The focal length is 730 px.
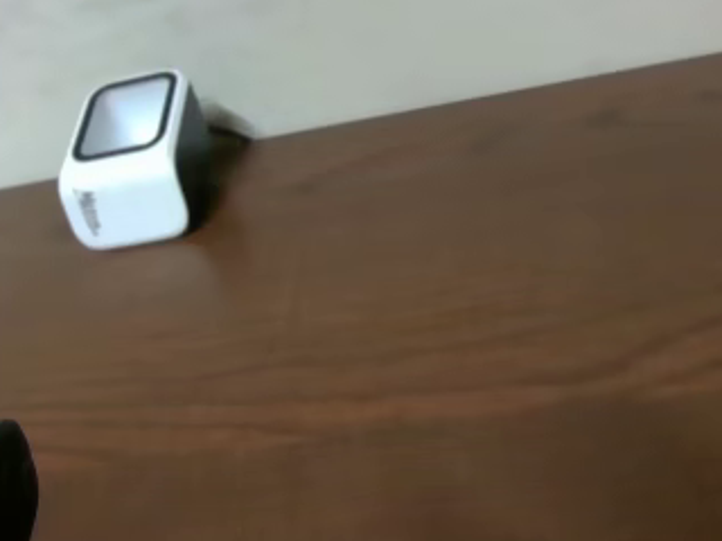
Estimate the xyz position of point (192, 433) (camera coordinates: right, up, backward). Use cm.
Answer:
(-7.8, -7.6, -35.3)

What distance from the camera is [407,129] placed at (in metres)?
0.565

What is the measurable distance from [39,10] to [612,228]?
1.539 feet

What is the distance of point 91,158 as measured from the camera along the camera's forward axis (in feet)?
1.639

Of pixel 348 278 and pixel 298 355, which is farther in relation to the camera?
pixel 348 278

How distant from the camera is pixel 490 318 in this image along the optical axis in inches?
14.29

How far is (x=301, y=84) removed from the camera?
589mm

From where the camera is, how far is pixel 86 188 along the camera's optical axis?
0.492 m

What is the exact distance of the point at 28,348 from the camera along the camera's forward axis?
1.477 ft

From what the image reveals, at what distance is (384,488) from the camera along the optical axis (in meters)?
0.299

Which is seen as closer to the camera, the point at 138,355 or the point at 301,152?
the point at 138,355

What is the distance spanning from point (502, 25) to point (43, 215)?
398 mm

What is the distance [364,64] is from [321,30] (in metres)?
0.043

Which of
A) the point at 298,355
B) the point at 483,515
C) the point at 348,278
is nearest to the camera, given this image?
the point at 483,515

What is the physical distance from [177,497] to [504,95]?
15.45 inches

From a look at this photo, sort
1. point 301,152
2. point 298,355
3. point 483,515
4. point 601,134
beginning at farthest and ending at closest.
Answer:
point 301,152 > point 601,134 > point 298,355 > point 483,515

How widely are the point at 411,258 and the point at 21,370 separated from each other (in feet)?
0.765

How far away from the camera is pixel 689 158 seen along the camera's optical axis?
432 millimetres

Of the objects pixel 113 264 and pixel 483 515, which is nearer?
pixel 483 515

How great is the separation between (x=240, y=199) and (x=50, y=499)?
0.844 feet

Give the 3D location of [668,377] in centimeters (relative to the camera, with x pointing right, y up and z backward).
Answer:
(12.9, -4.5, -30.4)

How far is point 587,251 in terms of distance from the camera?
38.6 centimetres

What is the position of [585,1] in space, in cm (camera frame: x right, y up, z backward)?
(16.8, 20.2, -52.7)
